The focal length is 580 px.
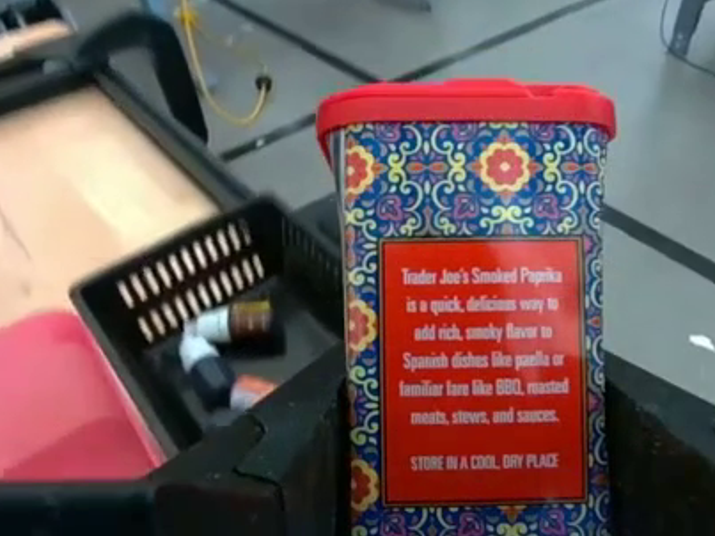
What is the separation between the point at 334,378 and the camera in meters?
0.087

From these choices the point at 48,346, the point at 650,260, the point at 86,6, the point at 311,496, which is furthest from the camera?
the point at 86,6

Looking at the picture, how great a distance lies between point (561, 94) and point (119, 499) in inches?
2.93

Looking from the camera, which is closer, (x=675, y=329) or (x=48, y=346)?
(x=48, y=346)

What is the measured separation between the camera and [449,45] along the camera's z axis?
2.480 metres

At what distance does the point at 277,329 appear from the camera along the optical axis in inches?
12.28

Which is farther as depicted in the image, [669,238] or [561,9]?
[561,9]

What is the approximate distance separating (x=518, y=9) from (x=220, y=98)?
1.476 m

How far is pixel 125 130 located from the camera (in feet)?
1.602

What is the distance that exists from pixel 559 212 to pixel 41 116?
54.4cm

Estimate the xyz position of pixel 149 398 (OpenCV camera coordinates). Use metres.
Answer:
(-0.083, 0.052, 0.236)

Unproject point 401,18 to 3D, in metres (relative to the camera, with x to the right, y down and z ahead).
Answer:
(0.214, -1.189, 2.720)

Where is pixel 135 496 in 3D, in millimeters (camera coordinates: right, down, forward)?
(-13, 14, 36)

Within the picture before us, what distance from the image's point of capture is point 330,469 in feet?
0.256

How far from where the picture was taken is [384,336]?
0.266ft

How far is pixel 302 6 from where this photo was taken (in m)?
2.924

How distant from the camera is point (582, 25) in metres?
2.507

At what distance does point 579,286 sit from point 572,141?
0.021m

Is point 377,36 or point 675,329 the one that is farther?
point 377,36

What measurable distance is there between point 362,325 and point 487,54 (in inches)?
99.90

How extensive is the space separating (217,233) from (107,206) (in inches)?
5.76

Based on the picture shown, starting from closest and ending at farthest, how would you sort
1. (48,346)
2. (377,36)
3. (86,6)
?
1. (48,346)
2. (377,36)
3. (86,6)

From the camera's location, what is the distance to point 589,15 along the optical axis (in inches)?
102.09
